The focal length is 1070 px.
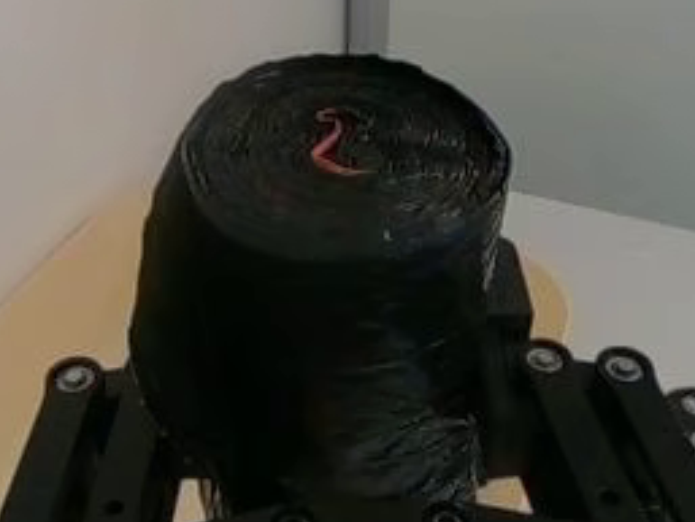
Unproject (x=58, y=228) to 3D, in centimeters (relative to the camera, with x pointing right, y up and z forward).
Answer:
(-14.6, 1.7, 53.4)

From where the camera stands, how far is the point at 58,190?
526 millimetres

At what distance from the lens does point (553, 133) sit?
0.88 metres

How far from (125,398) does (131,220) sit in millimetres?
445

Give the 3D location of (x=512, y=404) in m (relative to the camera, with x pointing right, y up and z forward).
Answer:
(0.023, -0.020, 0.150)

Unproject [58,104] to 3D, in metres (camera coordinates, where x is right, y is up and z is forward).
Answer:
(-0.140, 0.076, 0.509)

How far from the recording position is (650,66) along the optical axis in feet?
2.69

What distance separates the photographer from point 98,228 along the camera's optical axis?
0.56m

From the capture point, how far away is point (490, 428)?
0.15 metres

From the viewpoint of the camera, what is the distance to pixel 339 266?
0.13 m

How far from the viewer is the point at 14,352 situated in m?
0.50

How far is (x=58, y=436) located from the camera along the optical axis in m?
0.14

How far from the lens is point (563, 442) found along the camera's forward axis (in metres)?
0.14
